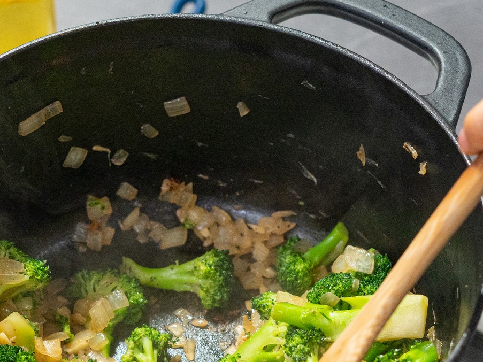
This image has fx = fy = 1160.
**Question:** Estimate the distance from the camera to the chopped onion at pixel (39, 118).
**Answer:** 540 millimeters from the camera.

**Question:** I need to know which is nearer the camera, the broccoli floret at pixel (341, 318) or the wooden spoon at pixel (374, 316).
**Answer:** It's the wooden spoon.

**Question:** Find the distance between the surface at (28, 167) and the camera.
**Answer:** 556 millimeters, roughly.

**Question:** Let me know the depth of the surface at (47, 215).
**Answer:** Around 582 millimeters.

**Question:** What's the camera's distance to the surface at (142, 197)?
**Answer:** It's 598 millimeters away.

